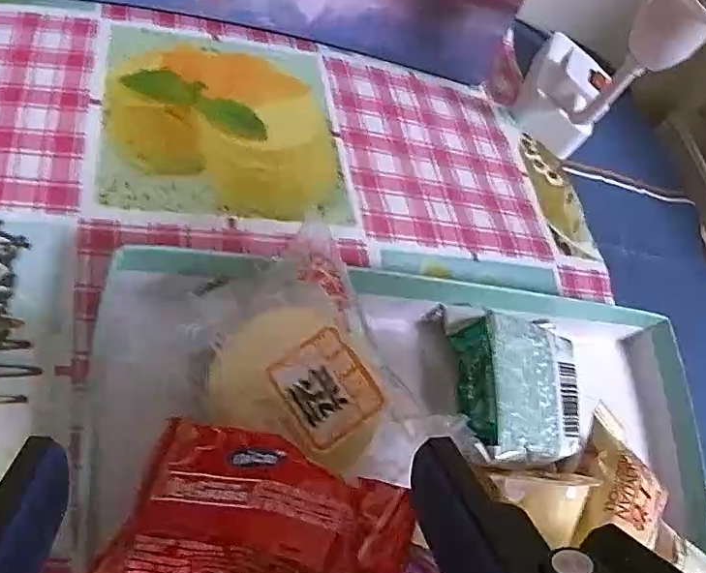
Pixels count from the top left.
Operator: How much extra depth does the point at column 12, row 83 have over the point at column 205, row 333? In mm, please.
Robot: 39 millimeters
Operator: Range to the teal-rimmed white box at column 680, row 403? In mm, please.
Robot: 290 millimeters
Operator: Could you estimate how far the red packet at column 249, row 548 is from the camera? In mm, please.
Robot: 123 millimeters
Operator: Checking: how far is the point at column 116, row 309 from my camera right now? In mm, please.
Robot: 187 millimeters
